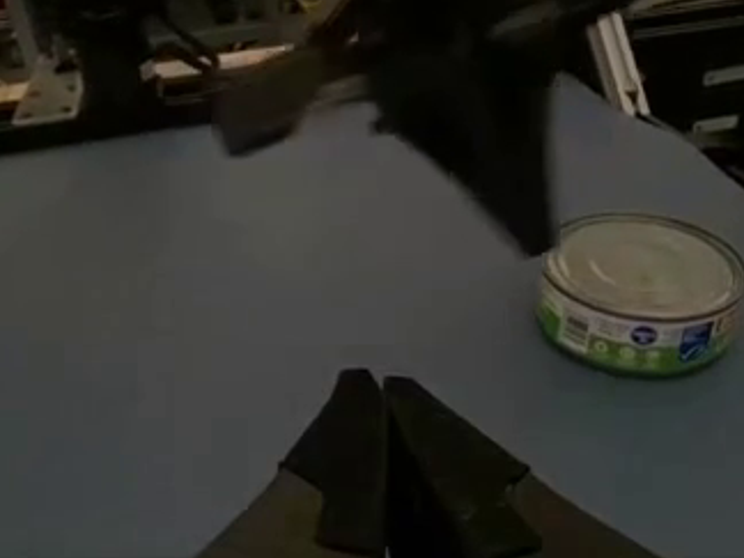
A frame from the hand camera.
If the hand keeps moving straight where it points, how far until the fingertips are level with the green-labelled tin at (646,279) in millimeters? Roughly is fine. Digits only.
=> 197
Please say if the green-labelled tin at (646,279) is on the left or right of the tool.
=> right
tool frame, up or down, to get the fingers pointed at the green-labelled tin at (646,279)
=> down
